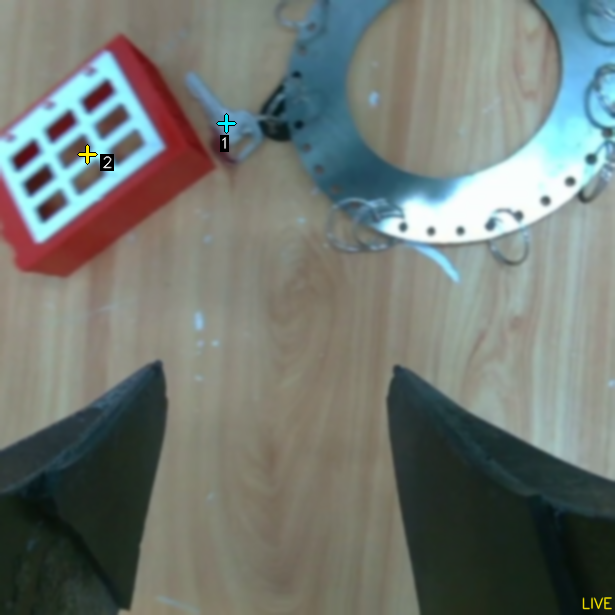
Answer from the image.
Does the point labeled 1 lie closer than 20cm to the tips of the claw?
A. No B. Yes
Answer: B.
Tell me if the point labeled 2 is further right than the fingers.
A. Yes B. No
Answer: B.
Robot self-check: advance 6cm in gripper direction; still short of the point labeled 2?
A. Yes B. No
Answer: A.
